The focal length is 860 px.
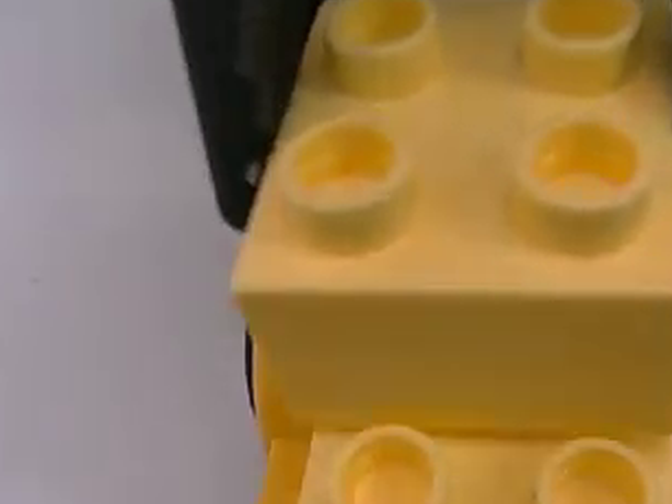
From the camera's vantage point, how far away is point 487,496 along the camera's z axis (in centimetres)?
6.8

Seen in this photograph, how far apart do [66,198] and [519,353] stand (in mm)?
109

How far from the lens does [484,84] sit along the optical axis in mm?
74

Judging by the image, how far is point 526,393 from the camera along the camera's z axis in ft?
0.23

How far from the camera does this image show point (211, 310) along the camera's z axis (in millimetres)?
136

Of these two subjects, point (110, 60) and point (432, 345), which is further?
point (110, 60)

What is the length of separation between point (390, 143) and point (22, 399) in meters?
0.09

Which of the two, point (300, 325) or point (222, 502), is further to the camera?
point (222, 502)

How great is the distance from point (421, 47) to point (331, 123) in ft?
0.04

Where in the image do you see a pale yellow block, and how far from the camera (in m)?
(473, 362), 0.067 m

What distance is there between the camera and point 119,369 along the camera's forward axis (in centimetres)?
13.1

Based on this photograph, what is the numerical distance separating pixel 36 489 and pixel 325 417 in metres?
0.06

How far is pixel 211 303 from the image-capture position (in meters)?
0.14

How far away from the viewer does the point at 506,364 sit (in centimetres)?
6.7

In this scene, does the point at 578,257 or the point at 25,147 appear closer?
the point at 578,257

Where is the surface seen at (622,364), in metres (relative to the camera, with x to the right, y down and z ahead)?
(0.023, 0.009, 0.065)

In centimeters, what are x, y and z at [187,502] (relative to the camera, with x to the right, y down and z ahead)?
(-1.9, 3.3, 11.6)

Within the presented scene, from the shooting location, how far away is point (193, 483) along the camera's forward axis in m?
0.12
